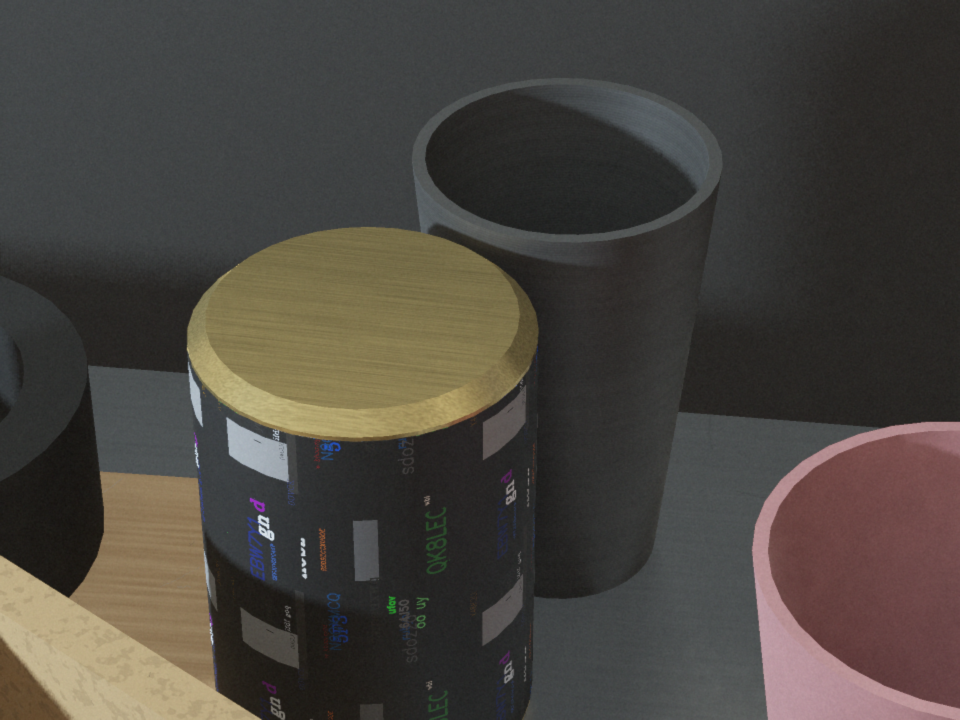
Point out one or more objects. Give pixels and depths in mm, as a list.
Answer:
- can [368, 479]: 507 mm

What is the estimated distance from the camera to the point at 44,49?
933mm

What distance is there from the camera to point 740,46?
895mm

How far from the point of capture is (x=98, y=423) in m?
0.678

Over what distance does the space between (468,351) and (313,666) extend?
0.258 ft

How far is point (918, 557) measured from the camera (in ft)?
1.747

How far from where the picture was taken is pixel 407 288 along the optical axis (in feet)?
1.758

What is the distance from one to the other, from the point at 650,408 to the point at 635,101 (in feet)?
0.240

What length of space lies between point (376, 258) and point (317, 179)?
16.18 inches

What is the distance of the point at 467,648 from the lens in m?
0.545

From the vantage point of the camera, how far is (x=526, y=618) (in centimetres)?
56.4

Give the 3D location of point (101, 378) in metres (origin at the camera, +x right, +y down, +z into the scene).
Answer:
(-0.104, 0.005, 0.694)

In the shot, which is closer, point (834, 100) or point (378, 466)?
point (378, 466)

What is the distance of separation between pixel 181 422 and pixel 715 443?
14.3 centimetres

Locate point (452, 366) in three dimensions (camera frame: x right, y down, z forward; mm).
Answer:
(-6, 1, 513)

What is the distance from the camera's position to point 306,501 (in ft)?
1.683

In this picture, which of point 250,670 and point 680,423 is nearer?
point 250,670
